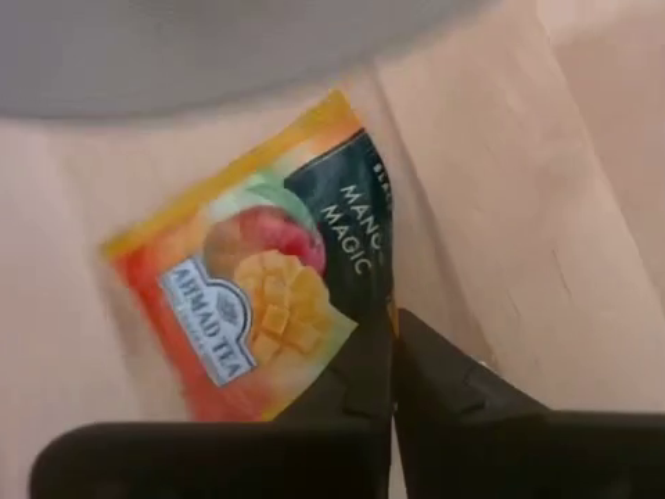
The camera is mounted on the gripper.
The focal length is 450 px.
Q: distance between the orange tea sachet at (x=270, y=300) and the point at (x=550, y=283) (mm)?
75 mm.

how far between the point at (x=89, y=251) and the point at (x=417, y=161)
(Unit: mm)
98 mm.

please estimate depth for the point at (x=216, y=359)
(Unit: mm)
121 mm.

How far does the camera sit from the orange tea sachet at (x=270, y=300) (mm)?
120 mm.

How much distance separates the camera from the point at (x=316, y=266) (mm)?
118 mm.

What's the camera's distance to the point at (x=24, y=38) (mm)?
137 mm.

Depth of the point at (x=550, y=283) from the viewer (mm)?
118 mm.

